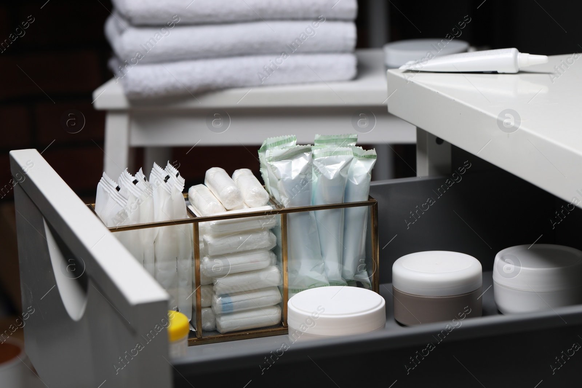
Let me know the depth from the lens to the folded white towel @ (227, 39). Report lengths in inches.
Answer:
43.1 inches
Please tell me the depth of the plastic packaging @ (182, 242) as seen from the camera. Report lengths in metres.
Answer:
0.656 metres
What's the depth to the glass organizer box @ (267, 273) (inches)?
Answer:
26.6 inches
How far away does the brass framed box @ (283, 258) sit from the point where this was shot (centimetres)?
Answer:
67.7 centimetres
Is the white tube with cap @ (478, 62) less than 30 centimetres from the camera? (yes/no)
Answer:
No
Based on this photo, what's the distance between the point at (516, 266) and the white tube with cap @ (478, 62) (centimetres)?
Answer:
19.7 centimetres
